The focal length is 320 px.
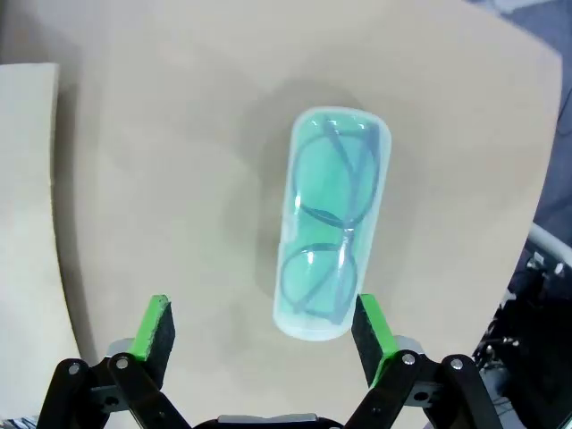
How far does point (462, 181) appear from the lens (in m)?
0.214

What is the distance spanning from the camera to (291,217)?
0.208 m

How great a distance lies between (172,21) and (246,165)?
0.368ft

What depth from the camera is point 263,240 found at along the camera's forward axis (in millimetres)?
229

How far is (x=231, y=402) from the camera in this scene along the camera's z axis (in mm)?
296

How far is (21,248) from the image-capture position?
7.27 inches

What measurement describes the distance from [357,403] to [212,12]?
0.370 m

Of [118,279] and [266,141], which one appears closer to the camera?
[266,141]

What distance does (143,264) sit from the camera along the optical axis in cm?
23.6

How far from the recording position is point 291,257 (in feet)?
0.708

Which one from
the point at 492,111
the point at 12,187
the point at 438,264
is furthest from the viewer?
the point at 438,264

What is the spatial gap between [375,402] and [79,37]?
273 mm

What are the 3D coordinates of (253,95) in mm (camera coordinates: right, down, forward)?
(-21, -80, 195)

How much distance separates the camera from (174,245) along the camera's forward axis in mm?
230

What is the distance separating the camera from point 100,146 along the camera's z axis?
20.4cm

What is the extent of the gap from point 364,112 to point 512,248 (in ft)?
0.587

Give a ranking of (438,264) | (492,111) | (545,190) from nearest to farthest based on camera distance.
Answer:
1. (492,111)
2. (438,264)
3. (545,190)

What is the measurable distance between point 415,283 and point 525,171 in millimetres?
132

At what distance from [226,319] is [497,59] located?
0.971ft

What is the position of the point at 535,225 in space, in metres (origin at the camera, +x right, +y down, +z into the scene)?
(1.066, 0.021, 1.090)

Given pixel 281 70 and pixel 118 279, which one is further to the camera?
pixel 118 279

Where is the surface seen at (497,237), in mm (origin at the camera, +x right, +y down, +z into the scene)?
(176, 14, 229)
